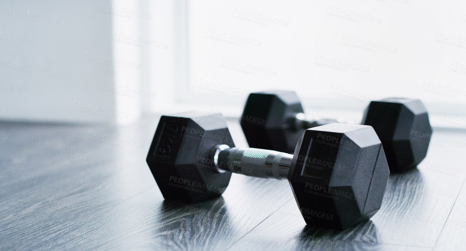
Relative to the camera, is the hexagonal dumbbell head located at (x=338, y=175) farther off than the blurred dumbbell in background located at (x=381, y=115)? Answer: no
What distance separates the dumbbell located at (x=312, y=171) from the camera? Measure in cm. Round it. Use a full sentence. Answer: Seen from the camera, the dumbbell located at (x=312, y=171) lies at a depth of 66 centimeters.
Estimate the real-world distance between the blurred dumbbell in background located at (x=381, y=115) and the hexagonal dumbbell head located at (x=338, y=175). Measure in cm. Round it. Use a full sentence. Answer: The blurred dumbbell in background located at (x=381, y=115) and the hexagonal dumbbell head located at (x=338, y=175) are 27 centimeters apart.
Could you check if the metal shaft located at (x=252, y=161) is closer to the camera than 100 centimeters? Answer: yes
